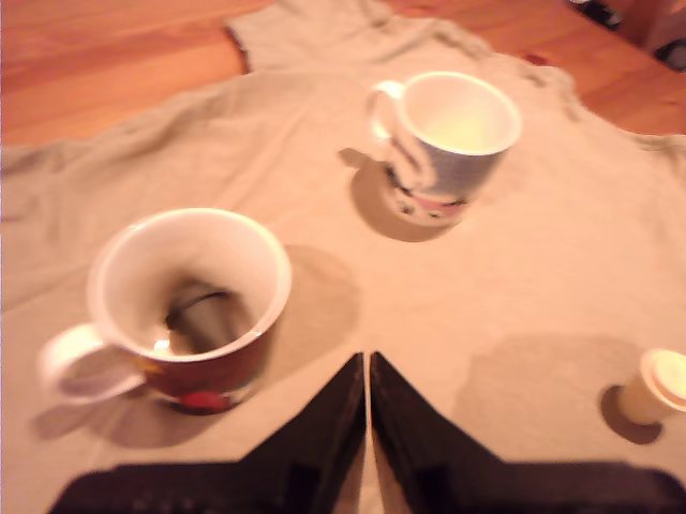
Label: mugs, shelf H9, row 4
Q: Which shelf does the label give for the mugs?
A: Shelf H9
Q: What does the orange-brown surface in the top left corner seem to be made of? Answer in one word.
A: Wood
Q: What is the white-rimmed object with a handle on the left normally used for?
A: Holding drinks
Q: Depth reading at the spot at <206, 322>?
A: about 252 millimetres
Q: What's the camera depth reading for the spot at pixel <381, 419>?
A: about 97 millimetres
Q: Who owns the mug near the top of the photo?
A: I can't tell from the photo who owns that mug.
